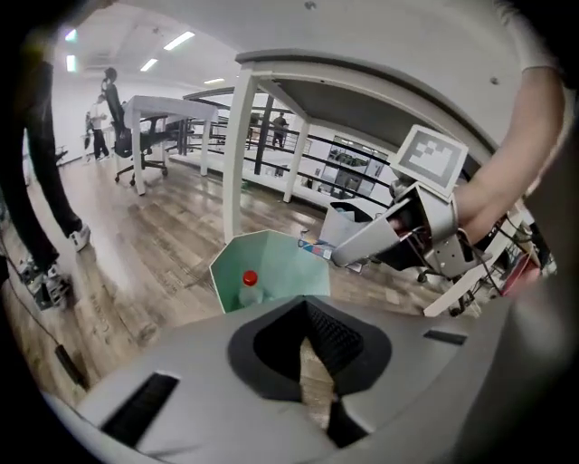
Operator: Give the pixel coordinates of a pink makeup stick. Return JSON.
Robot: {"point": null}
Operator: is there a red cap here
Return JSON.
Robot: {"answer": true}
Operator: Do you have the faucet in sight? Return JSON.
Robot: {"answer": false}
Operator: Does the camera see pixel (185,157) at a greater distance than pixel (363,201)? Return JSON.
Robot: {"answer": true}
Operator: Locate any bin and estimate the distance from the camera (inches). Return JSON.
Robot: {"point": [280, 264], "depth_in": 15}
